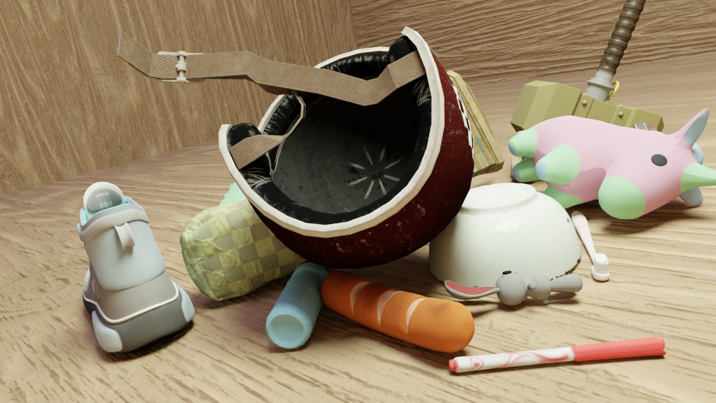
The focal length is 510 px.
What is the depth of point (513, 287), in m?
0.425
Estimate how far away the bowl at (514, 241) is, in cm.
53.0
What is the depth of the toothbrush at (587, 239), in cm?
53.1
